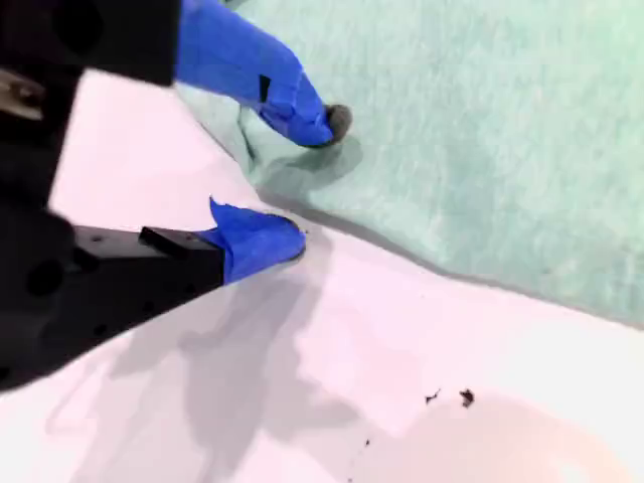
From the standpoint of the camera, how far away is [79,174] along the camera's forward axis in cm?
19.2

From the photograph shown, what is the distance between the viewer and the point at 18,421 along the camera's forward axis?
15.1cm

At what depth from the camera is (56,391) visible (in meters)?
0.148

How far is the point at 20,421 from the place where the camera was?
151 mm

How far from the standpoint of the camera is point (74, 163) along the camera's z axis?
198 millimetres

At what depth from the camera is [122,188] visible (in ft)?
0.556

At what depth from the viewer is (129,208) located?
0.161 metres
